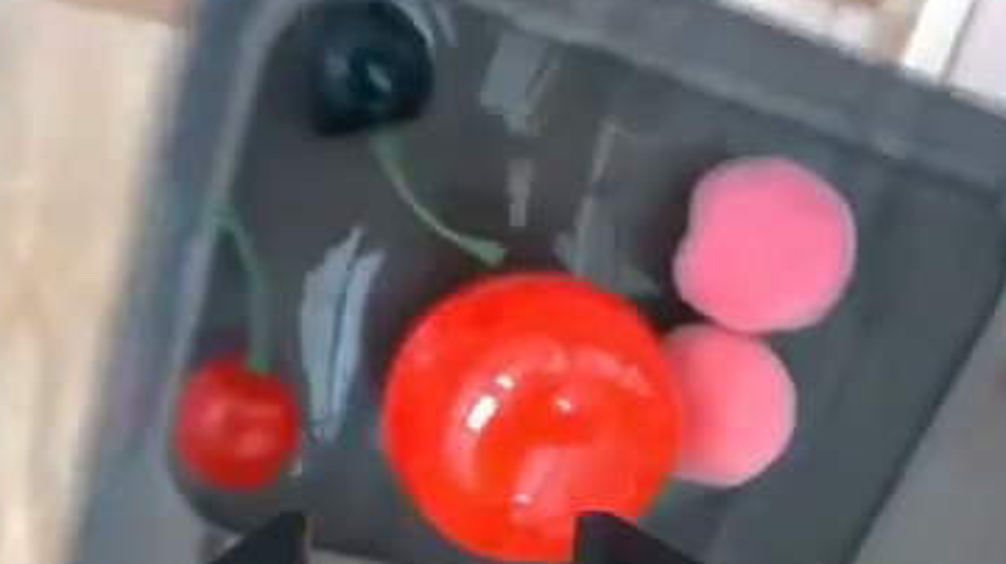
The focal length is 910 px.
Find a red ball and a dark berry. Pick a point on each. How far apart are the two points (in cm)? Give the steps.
Red ball: pixel (532, 409), depth ≈ 15.7 cm
Dark berry: pixel (373, 57), depth ≈ 15.3 cm
Gap in the image plane ≈ 6.6 cm
Depth gap = 15.7 − 15.3 = 0.4 cm
Total distance = √(gap in the image plane² + depth gap²) = √(6.6² + 0.4²) = 6.6 cm
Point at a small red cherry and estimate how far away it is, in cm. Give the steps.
Pixel: (236, 406)
Edges: (178, 397), (291, 454)
Size in pixels = √((291 − 178)² + (454 − 397)²) = 127 px
Actual size ≈ 2.5 cm
Distance from the camera = focal length × actual size / size in pixels = 910 × 2.5 / 127 = 17.9 cm
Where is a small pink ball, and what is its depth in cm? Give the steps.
Pixel: (739, 392)
Edges: (727, 330), (740, 480)
Size in pixels = √((740 − 727)² + (480 − 330)²) = 151 px
Actual size ≈ 3.2 cm
Distance from the camera = focal length × actual size / size in pixels = 910 × 3.2 / 151 = 19.3 cm
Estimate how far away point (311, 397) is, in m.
0.198
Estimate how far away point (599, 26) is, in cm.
17.6
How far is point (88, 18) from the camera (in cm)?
16.4
